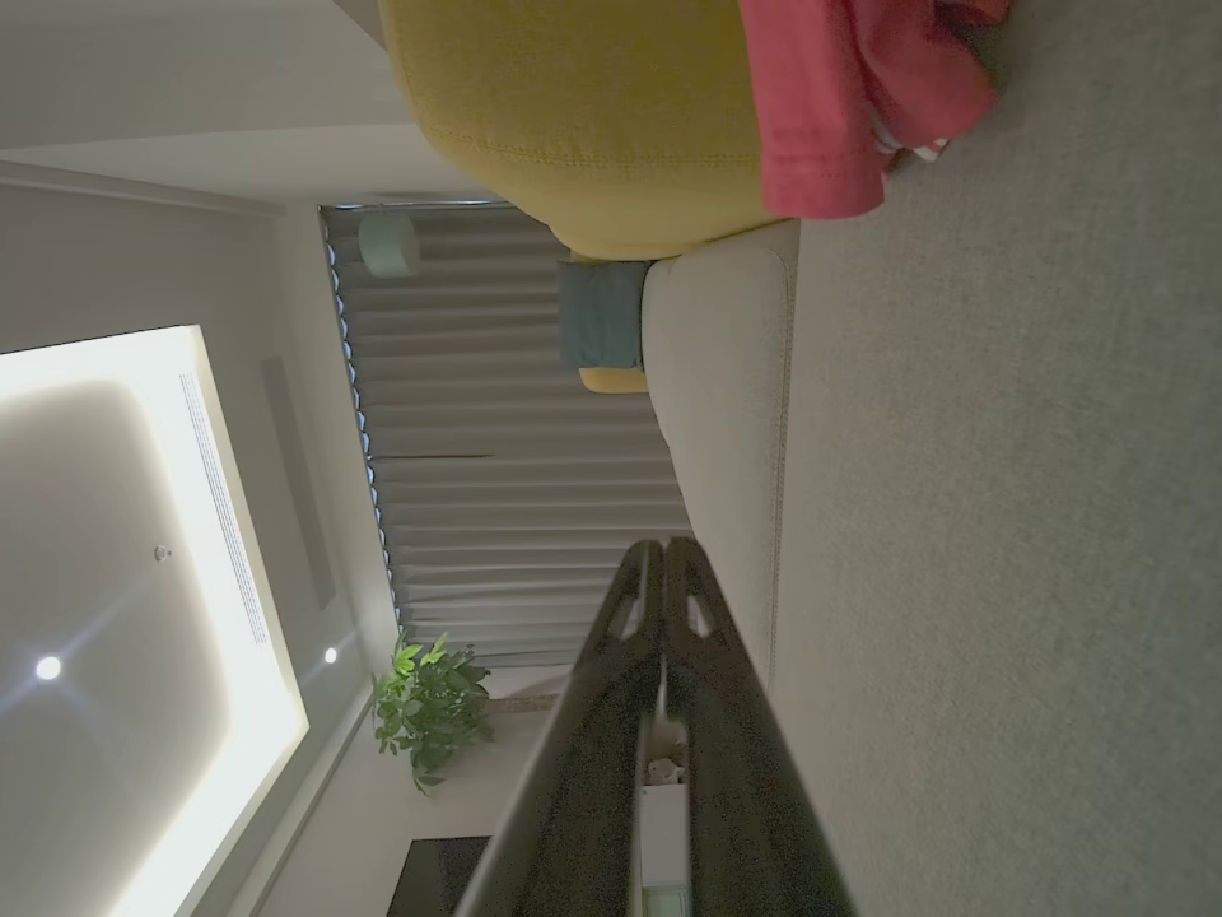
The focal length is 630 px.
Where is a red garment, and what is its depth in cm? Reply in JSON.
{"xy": [853, 59], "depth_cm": 16.3}
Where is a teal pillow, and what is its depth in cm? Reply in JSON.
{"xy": [598, 288], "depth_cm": 272.2}
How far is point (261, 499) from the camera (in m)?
3.299
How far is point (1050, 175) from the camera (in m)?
0.155
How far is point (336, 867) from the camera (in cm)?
298.0
